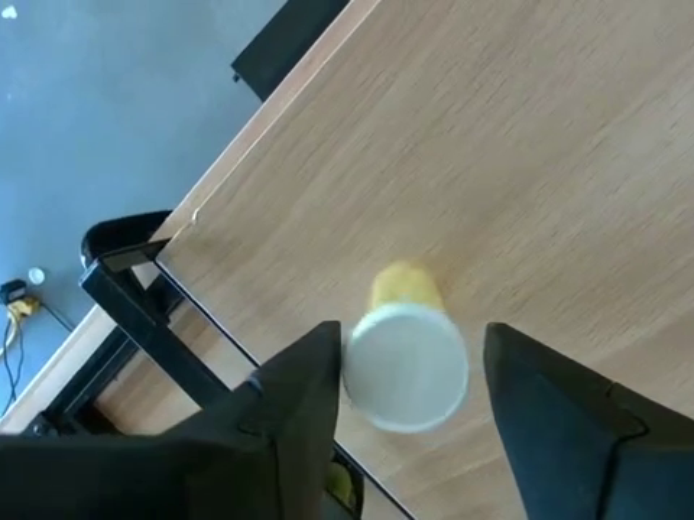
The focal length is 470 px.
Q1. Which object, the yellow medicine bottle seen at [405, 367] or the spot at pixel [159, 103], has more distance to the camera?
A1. The farther one is the spot at pixel [159, 103].

